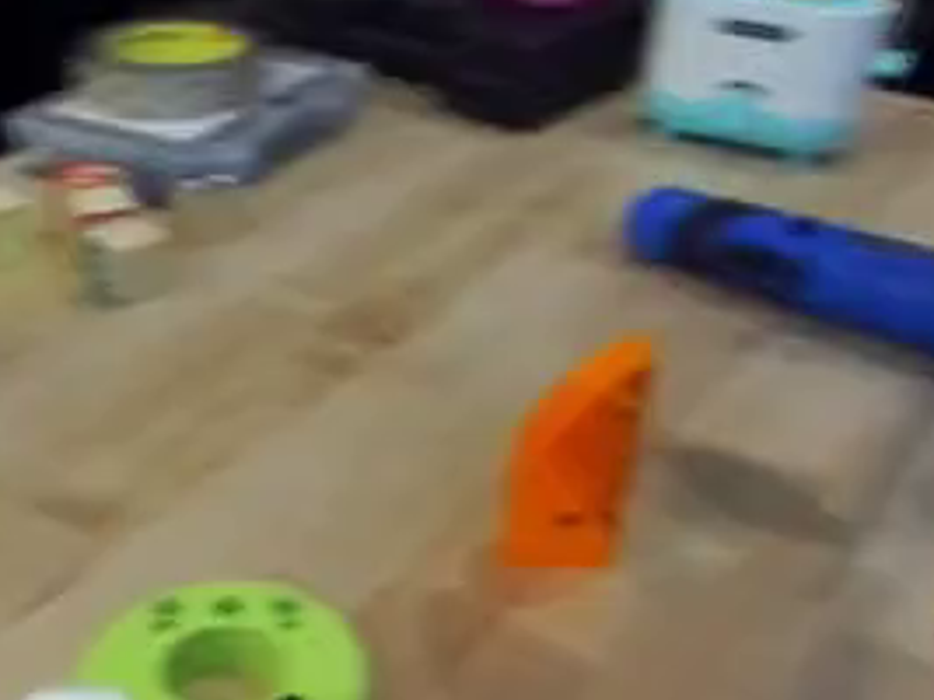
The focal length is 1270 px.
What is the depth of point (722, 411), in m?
0.552
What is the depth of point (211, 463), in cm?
51.1
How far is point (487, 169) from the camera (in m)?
0.765
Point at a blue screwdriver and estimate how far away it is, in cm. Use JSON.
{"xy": [844, 274], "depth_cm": 59.0}
